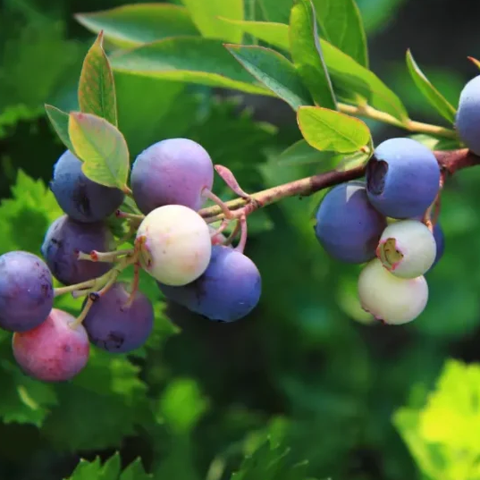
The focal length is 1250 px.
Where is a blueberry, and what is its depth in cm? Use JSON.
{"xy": [221, 287], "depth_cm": 20.0}
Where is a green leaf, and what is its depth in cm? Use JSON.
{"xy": [338, 69], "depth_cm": 22.5}
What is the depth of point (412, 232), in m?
0.206
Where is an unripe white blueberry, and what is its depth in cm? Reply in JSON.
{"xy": [174, 245], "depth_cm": 19.2}
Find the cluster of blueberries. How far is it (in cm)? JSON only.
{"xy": [99, 262], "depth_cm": 20.9}
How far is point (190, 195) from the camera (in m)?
0.202
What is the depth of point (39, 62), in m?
0.288
